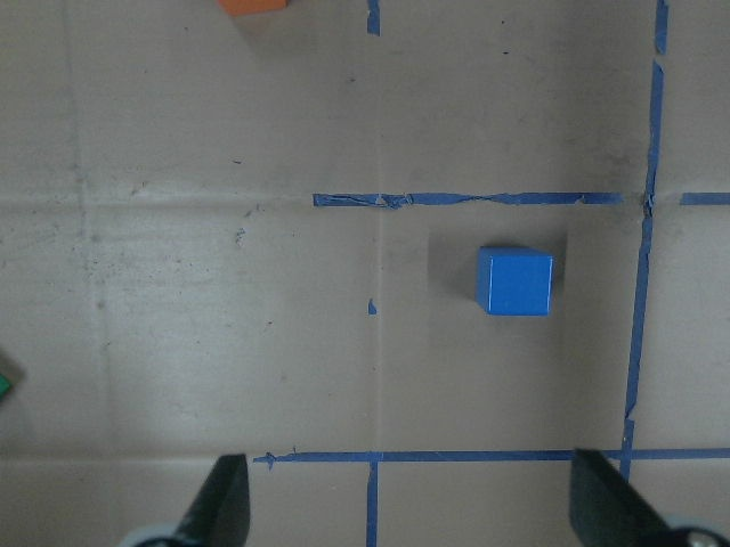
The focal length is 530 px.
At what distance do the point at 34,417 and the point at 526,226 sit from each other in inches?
18.93

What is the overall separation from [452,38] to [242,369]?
1.112 ft

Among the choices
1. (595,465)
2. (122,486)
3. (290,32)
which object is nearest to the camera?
(595,465)

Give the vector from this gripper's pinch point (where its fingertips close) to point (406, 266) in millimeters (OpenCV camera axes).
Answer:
(23, -64, 307)

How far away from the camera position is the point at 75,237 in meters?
0.46

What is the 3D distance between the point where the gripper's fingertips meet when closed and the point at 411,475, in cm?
36.6

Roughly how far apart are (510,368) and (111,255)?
369mm

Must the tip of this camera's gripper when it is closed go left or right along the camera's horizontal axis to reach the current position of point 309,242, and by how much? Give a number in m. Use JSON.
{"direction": "left", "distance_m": 0.062}

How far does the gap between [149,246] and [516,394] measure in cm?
35.4

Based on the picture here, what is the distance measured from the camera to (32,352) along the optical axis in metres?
0.48

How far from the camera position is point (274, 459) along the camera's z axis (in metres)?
0.50

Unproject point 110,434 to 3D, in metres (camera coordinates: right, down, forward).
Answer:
(-0.240, 0.150, 0.493)

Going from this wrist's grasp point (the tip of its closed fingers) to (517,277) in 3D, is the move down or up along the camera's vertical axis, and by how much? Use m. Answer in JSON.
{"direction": "up", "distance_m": 0.055}

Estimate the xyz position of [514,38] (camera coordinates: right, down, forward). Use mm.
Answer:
(121, -194, 435)

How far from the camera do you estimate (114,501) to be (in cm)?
50.5

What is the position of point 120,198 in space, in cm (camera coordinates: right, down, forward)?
(-21.3, -6.4, 45.7)

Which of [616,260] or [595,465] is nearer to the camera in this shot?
[595,465]

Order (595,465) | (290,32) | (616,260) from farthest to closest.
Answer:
(616,260) → (290,32) → (595,465)

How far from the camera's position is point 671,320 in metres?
0.48

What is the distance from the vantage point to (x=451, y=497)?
19.84 inches

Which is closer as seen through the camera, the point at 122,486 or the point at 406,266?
the point at 406,266

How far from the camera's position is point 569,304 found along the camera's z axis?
473 millimetres

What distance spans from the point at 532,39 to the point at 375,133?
14.9 centimetres

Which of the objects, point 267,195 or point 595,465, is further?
point 267,195

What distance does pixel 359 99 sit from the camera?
0.44 m

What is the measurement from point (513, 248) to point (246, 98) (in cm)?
25.8

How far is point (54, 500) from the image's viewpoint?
1.655 feet
